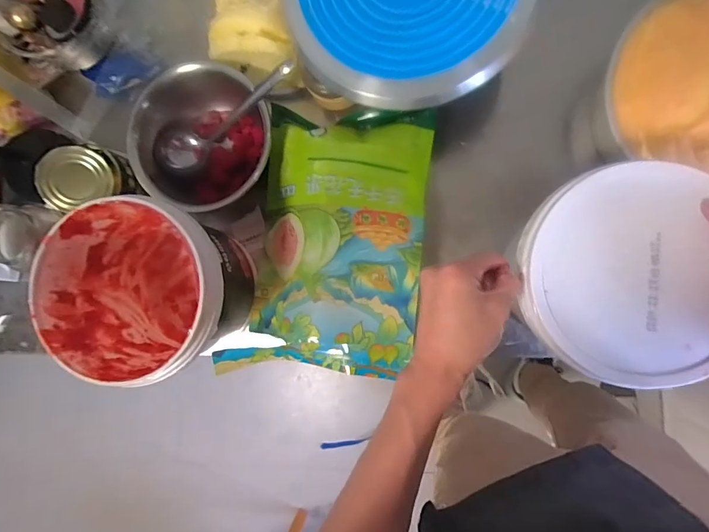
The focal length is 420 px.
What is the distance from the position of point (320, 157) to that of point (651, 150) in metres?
0.383

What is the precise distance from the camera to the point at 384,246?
0.525 meters

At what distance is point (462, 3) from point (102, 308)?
0.579 m

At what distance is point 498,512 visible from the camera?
0.384 m

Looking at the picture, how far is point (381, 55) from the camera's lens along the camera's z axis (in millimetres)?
487

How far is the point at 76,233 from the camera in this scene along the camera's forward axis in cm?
48.7

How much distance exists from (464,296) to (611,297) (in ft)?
0.476

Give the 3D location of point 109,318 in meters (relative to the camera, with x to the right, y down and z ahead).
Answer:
(-0.326, 0.070, 0.563)

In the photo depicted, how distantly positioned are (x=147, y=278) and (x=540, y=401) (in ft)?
2.921

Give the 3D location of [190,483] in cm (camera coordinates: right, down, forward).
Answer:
(-55.1, 73.0, 141.9)

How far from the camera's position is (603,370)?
1.232 feet

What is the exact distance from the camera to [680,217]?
369mm

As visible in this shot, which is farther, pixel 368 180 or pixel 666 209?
pixel 368 180

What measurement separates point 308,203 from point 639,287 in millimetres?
362

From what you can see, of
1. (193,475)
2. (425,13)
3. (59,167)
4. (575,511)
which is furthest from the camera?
(193,475)

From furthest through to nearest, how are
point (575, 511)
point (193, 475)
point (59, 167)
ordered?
point (193, 475), point (59, 167), point (575, 511)

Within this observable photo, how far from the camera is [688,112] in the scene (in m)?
0.451

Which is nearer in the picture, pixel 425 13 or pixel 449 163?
pixel 425 13

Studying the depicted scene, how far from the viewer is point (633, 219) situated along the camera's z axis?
1.230 ft

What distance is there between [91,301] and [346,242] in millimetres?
336

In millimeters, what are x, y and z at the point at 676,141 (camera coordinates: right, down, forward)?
(353, -136, 458)

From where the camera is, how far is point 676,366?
364 millimetres

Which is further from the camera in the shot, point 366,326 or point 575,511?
point 366,326
